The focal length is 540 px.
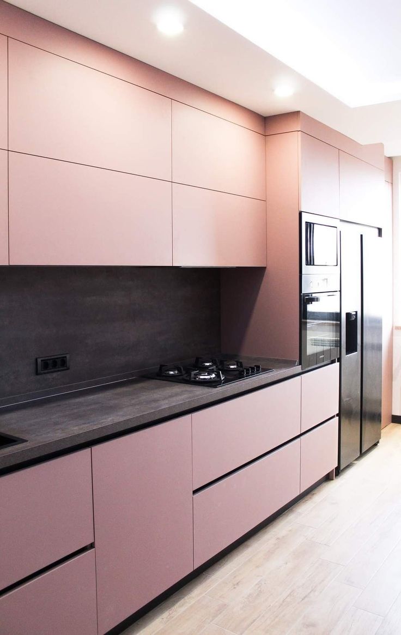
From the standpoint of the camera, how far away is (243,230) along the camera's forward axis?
3.31 m

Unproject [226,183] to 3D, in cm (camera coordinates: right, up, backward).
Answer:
(15, 77, -315)

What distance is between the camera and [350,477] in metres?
3.96

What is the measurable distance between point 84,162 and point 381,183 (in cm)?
310

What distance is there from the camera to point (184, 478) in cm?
241

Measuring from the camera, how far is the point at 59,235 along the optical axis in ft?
7.04

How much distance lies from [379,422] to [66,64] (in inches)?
144

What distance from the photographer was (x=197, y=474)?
8.21 ft

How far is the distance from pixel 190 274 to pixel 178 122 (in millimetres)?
1035

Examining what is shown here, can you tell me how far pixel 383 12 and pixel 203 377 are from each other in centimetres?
190

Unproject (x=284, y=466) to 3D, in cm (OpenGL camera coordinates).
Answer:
(50, -88, -323)

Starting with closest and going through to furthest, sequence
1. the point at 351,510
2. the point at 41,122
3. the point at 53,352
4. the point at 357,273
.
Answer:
1. the point at 41,122
2. the point at 53,352
3. the point at 351,510
4. the point at 357,273

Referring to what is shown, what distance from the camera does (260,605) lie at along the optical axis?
2.41 meters

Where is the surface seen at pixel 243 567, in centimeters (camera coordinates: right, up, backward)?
(22, -125, -273)

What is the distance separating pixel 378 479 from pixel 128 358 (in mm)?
2112

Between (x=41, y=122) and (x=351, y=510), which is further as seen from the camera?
(x=351, y=510)

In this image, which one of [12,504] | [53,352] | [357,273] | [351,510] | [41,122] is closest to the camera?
[12,504]

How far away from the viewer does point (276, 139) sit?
11.4 ft

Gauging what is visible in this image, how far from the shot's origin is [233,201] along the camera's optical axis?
10.5 ft

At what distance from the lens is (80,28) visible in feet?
7.14

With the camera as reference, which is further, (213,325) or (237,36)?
(213,325)

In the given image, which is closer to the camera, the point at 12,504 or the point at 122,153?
the point at 12,504

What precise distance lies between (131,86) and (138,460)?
5.40 feet
